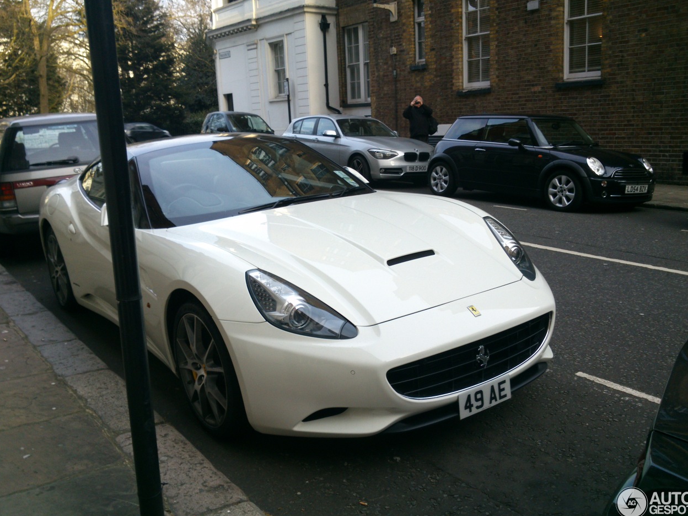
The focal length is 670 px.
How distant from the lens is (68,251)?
17.1ft

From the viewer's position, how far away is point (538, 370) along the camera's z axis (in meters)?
3.47

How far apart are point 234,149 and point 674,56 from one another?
11.3 meters

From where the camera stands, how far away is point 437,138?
19.0 m

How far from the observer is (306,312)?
3.00 m

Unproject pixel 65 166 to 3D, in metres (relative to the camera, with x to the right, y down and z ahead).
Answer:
(-3.28, -1.08, 7.93)

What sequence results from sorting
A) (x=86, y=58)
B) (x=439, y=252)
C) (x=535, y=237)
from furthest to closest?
1. (x=86, y=58)
2. (x=535, y=237)
3. (x=439, y=252)

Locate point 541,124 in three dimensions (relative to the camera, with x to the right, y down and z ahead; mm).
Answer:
(3280, -2215, 11194)

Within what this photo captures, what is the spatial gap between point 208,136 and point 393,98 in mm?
16467

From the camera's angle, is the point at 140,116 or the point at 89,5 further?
the point at 140,116

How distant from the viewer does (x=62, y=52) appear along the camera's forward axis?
32.9 metres

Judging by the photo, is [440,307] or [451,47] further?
[451,47]

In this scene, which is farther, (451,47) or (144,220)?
(451,47)

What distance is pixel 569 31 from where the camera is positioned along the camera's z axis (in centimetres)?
1499

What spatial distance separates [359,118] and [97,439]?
500 inches

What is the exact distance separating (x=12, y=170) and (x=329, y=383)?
20.7 feet

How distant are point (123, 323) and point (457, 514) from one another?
5.03 feet

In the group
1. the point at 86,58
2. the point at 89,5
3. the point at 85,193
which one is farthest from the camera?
the point at 86,58

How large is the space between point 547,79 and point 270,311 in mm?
14052

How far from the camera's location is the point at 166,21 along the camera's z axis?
38.6m

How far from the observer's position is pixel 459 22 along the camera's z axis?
17.9m

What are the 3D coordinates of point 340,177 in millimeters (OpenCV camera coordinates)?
(-22, -583, 4856)

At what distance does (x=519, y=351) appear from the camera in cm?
333
